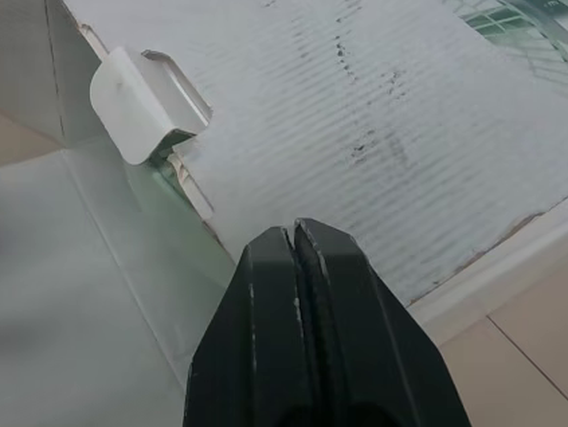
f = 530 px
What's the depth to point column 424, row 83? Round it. Estimated at 14 centimetres.
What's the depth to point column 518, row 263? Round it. Estimated at 12 centimetres.
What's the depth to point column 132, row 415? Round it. Estimated at 16 centimetres.
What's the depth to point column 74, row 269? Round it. Estimated at 19 centimetres.
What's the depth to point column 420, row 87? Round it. Estimated at 14 centimetres.
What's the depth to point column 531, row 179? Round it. Estimated at 13 centimetres.
